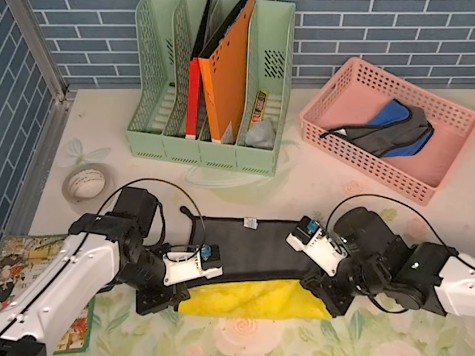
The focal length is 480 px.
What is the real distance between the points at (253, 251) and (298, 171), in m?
0.223
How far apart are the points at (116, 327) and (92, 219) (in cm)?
32.2
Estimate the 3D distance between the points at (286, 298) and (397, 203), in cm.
25.5
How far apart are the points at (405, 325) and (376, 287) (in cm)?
22.9
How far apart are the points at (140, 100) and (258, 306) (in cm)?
52.5
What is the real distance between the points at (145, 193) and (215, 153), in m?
0.298
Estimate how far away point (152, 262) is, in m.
0.728
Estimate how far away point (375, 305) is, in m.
0.736
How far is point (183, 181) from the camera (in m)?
1.055
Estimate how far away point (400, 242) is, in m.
0.666
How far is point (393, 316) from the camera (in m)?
0.869
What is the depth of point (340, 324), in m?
0.862
